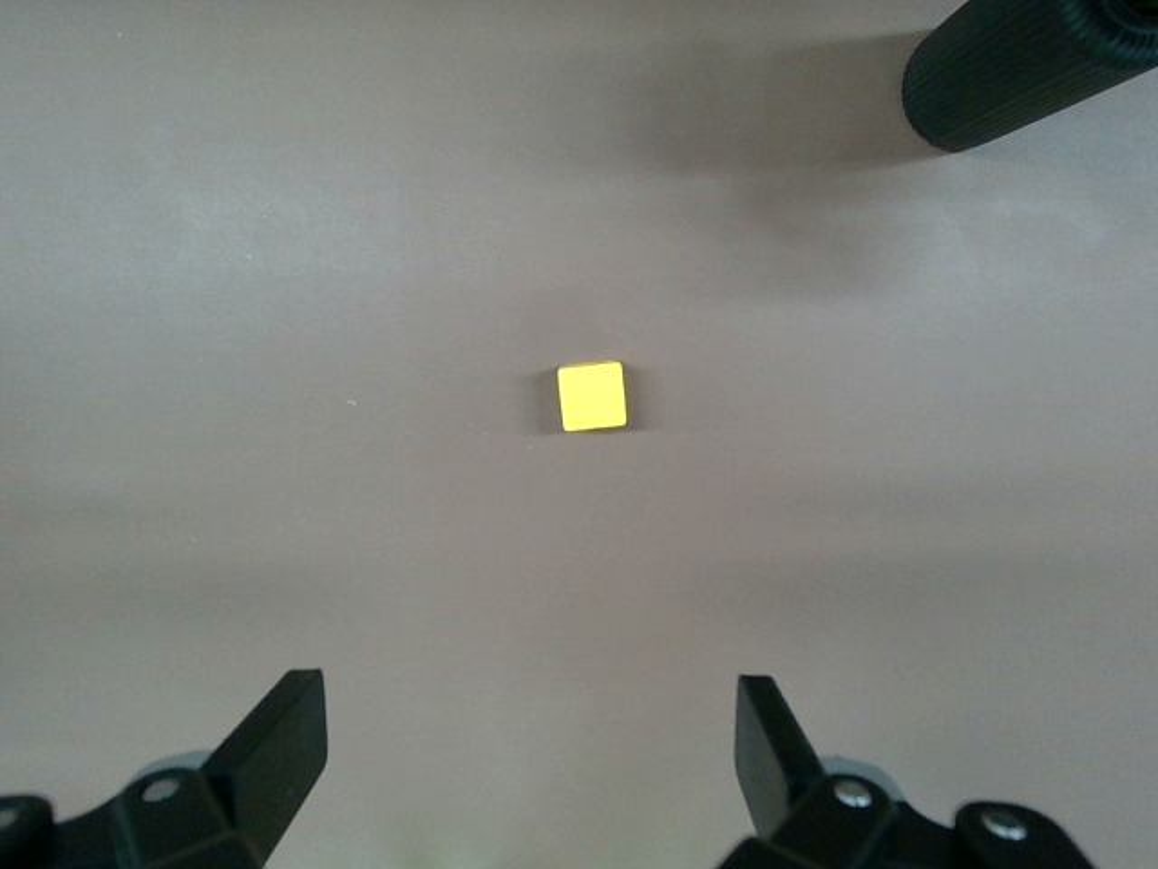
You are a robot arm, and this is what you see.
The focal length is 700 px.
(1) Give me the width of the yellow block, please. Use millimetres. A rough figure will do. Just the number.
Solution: 50
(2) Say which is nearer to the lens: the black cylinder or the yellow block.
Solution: black cylinder
